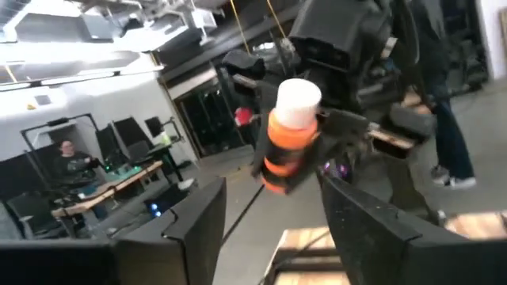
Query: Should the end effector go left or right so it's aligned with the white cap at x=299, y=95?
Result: Hmm, right.
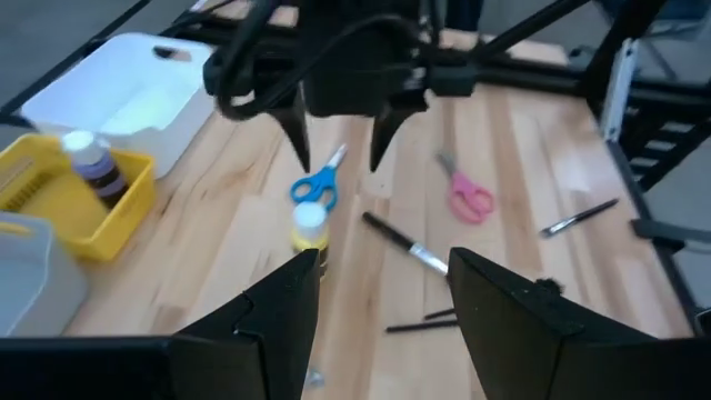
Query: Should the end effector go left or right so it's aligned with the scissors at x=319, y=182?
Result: Hmm, left.
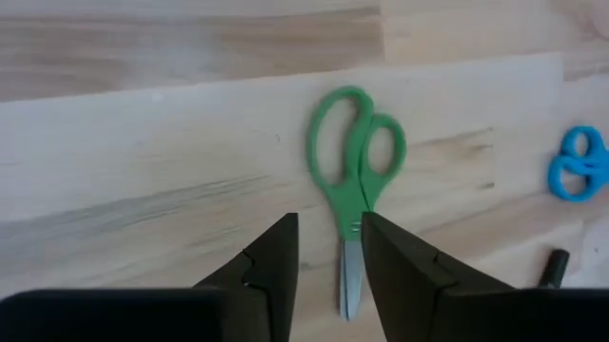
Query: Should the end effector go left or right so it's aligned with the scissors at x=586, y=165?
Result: Hmm, right.
